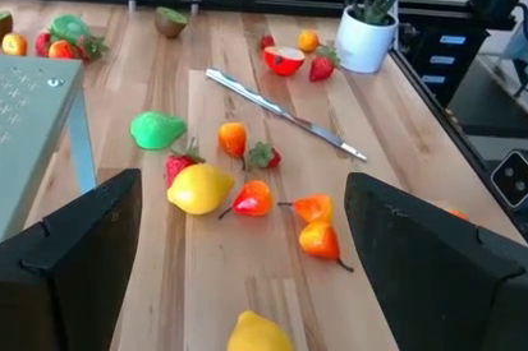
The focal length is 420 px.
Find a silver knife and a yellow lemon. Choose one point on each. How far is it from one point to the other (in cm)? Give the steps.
Silver knife: pixel (212, 72), depth: about 55.3 cm
Yellow lemon: pixel (201, 185), depth: about 35.7 cm
Difference in the image plane: about 12.3 cm
Depth difference = 55.3 - 35.7 = 19.6 cm
Distance = sqrt(difference in the image plane^2 + depth difference^2) = sqrt(12.3^2 + 19.6^2) = 23.1 cm
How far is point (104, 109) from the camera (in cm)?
48.6
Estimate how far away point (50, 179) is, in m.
0.394
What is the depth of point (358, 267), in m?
0.345
